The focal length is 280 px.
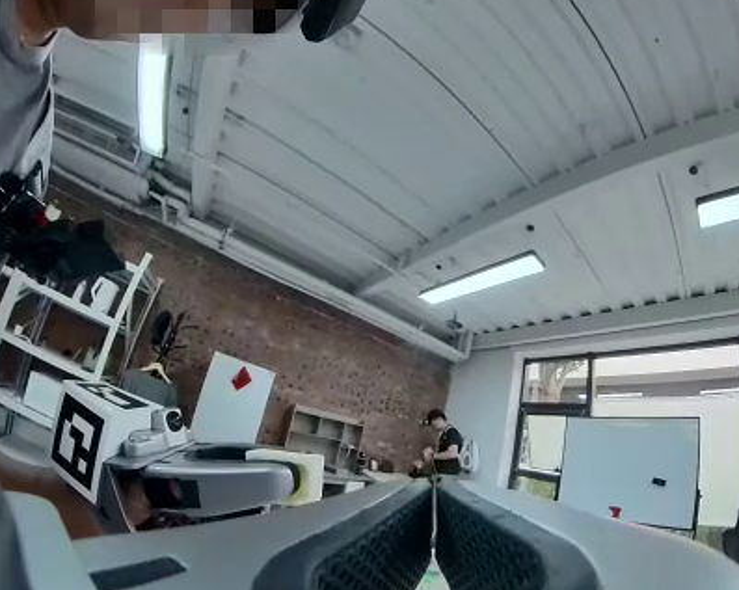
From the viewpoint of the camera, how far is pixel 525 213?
62.97 inches

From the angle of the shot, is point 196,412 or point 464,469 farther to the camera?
point 464,469

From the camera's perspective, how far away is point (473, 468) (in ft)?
9.412

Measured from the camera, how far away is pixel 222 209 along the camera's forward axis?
2.955 m

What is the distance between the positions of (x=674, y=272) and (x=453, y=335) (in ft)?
9.766

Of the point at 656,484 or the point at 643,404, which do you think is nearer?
the point at 656,484

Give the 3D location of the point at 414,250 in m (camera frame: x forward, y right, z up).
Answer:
(2.613, 0.405, 0.420)

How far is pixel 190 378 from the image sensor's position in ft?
8.268

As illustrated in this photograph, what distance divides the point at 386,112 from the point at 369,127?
0.160m

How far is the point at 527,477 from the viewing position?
8.465 feet

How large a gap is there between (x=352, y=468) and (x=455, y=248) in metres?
2.569

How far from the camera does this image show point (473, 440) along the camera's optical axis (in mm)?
3212

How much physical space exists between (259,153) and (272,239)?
1.204 m

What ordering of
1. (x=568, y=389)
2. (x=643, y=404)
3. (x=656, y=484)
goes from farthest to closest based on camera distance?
(x=568, y=389) > (x=643, y=404) > (x=656, y=484)

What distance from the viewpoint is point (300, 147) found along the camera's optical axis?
200.9 cm

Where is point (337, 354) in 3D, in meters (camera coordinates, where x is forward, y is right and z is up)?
(3.345, -0.388, -0.699)

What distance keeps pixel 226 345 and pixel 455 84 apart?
112.18 inches

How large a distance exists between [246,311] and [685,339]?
460.3 centimetres

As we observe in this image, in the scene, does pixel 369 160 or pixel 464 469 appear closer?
pixel 369 160

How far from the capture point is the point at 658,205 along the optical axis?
4.085ft

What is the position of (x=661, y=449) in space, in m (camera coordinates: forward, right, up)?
(1.237, 2.235, -1.144)

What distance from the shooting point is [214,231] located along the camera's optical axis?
8.727 ft

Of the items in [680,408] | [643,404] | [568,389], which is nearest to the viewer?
[680,408]
